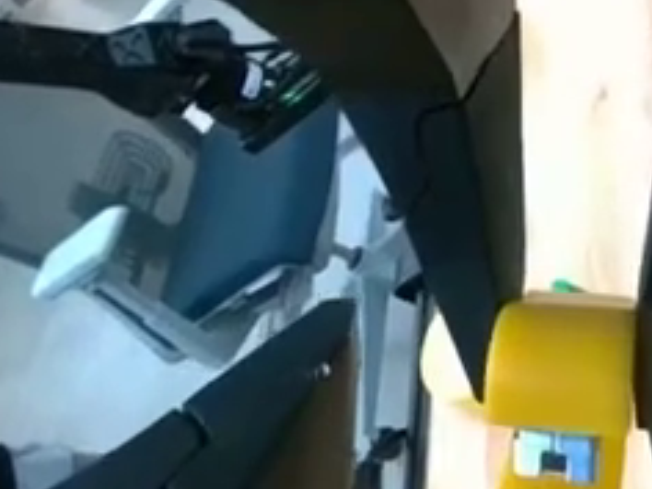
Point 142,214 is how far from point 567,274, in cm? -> about 150 cm
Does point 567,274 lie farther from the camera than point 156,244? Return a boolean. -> false
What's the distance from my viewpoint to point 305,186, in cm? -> about 156 cm
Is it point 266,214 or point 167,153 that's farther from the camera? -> point 167,153
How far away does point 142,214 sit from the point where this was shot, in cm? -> about 187 cm
